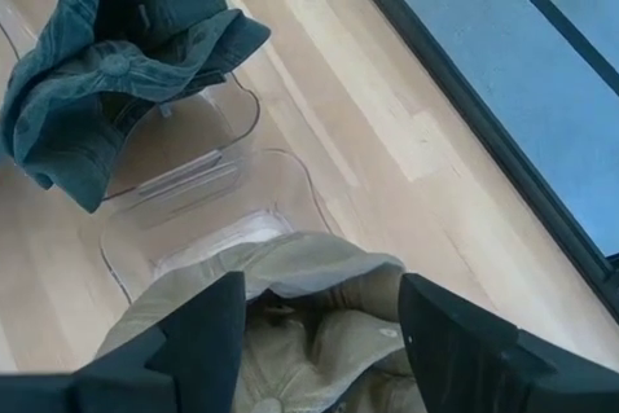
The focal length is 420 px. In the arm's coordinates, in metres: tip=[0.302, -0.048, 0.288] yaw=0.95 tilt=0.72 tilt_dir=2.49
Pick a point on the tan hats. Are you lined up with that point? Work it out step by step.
Tan hats: pixel (297, 387)
Where the gripper would land if lowered straight down: (301, 344)
Gap right in the image ≈ -0.004 m
Gap up in the image ≈ -0.020 m
Image right, in the arm's axes = (cos(yaw), sin(yaw)) = (cos(0.95), sin(0.95)) = (0.582, 0.813)
Image up, in the arm's axes = (-sin(yaw), cos(yaw)) = (-0.813, 0.582)
Move = gap right × image right + gap up × image up = -0.004 × (0.582, 0.813) + (-0.020) × (-0.813, 0.582) = (0.014, -0.015) m
New position = tip + move = (0.302, -0.048) + (0.014, -0.015) = (0.316, -0.063) m
Length of the move = √(0.014² + (-0.015)²) = 0.021 m
Lined up (within 0.02 m)? 0.021 ≥ 0.02, so no
